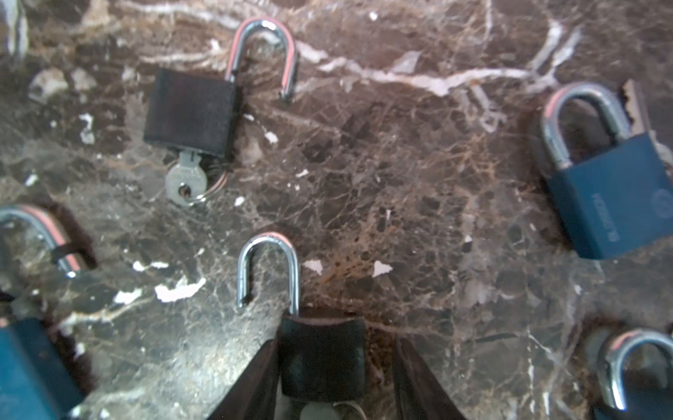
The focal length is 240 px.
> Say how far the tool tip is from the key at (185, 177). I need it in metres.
Right now, the key at (185, 177) is 0.088 metres from the gripper tips.
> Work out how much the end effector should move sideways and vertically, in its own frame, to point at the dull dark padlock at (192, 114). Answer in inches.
Aligning the claw with the dull dark padlock at (192, 114) in the gripper's frame takes 2.1 inches left and 3.2 inches up.
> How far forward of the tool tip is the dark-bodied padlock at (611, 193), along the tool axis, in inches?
In the gripper's forward direction, the gap from the tips to the dark-bodied padlock at (611, 193) measures 0.7 inches.
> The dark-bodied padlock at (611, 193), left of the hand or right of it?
Horizontally, the dark-bodied padlock at (611, 193) is offset from the gripper to the right.
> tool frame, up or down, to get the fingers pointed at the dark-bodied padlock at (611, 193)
For pointing at the dark-bodied padlock at (611, 193), the required vertical shift in the tool frame is up.
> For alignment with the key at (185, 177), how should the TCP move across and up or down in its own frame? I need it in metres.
In the gripper's own frame, pointing the fingers straight at the key at (185, 177) calls for a shift of 0.058 metres left and 0.059 metres up.
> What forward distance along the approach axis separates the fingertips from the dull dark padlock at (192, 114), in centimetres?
In the pointing direction, the distance still to close between the jaws and the dull dark padlock at (192, 114) is 3.6 centimetres.
